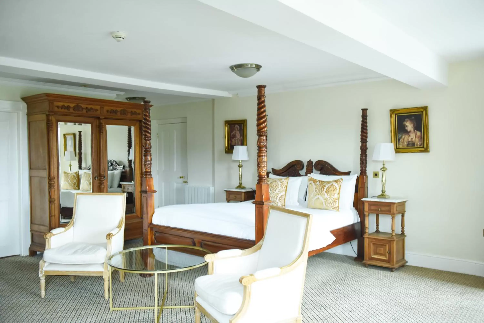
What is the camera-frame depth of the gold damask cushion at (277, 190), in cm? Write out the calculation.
Edges: (278, 178), (278, 206)
True span across the line of sight ≈ 37.7 cm
Span in pixels = 206 − 178 = 28 px
Focal length ≈ 400 px
Distance = focal length × true span / span in pixels = 400 × 37.7 / 28 = 538.6 cm
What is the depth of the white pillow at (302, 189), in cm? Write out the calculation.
Edges: (305, 175), (300, 203)
True span across the line of sight ≈ 38.7 cm
Span in pixels = √((305 − 300)² + (203 − 175)²) = 28 px
Distance = focal length × true span / span in pixels = 400 × 38.7 / 28 = 552.9 cm
